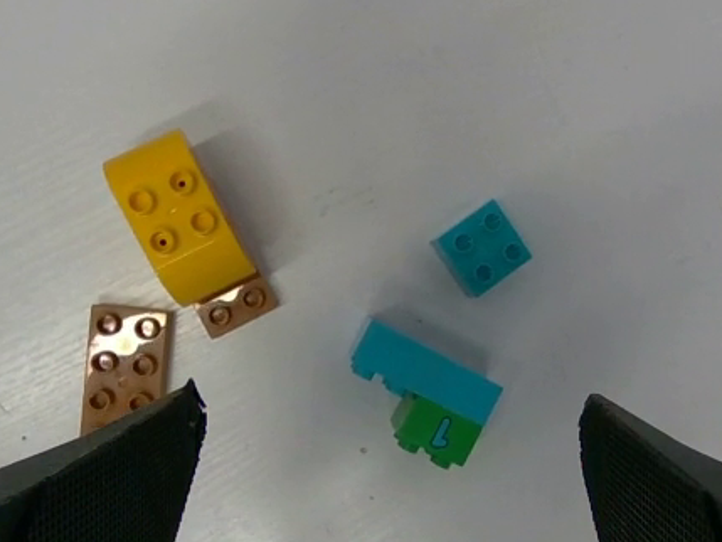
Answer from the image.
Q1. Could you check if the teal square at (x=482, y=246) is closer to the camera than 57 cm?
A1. Yes.

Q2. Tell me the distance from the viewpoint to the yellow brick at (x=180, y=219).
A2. 24.9 cm.

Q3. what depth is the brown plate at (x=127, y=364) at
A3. 28.5 cm.

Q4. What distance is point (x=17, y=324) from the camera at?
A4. 29.0 cm.

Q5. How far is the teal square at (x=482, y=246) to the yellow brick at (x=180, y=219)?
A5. 12.5 cm.

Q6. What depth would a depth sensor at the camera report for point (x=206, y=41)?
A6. 29.9 cm.

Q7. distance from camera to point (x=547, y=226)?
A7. 30.7 cm.

